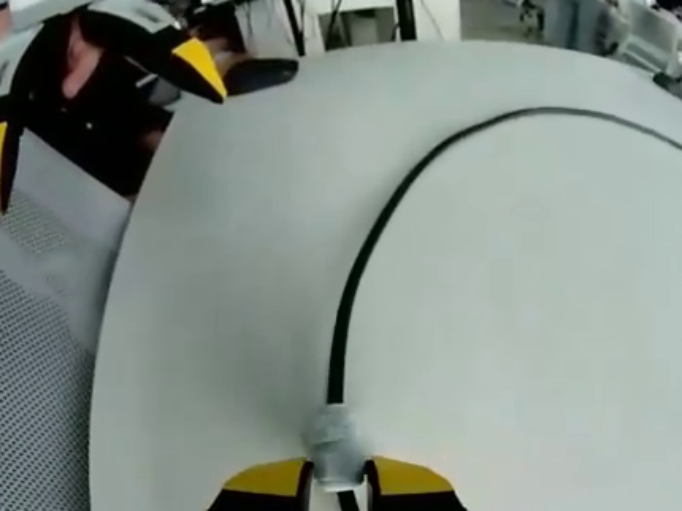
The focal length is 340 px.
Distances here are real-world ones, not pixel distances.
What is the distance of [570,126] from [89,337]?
44.7 centimetres

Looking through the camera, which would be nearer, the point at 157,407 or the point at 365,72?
the point at 157,407

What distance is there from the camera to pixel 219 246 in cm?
20.0

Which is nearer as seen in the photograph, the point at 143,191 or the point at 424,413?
the point at 424,413

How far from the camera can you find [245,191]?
23.4 centimetres

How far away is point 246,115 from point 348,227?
214mm

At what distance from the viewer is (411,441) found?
0.378 ft

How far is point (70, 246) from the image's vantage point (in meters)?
0.196

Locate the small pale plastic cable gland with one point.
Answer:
(335,441)

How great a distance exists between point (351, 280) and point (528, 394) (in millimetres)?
100

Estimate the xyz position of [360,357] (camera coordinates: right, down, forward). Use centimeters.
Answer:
(0.9, 4.5, 14.2)

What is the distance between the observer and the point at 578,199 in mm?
191

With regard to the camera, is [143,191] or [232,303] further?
[143,191]

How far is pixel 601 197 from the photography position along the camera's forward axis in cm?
19.0

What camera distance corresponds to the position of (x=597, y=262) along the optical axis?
15.6 centimetres

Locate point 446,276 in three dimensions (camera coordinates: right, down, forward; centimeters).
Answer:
(5.3, 1.0, 16.4)

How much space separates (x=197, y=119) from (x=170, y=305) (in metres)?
0.266

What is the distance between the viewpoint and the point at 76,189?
21.3 cm
